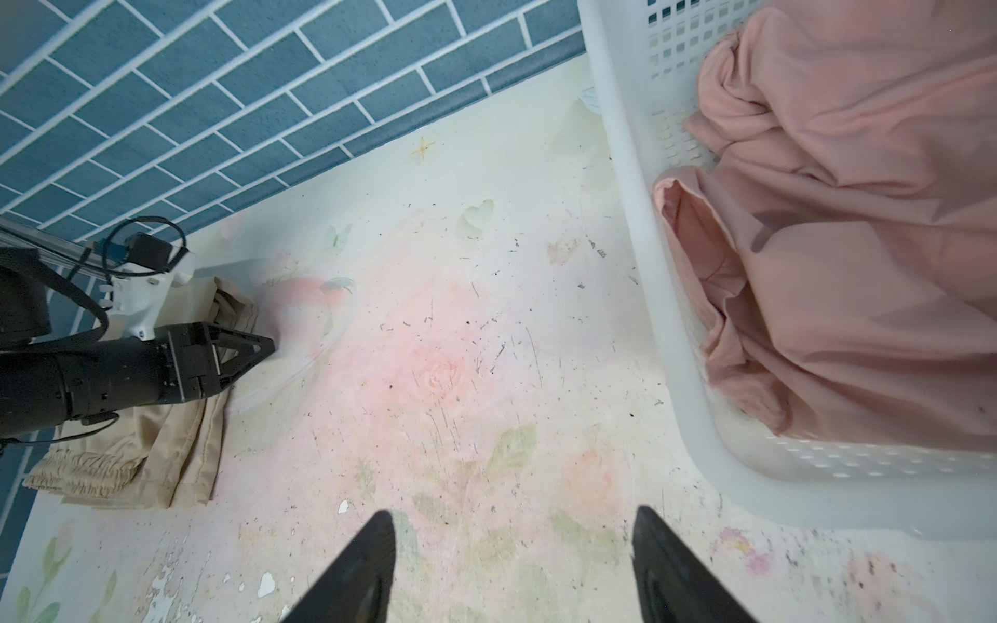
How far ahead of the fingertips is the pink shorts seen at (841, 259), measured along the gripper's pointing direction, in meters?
0.101
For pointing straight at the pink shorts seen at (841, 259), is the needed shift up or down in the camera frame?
up
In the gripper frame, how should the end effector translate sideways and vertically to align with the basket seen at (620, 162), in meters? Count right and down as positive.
(0.066, -0.074)
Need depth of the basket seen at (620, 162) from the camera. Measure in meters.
0.193
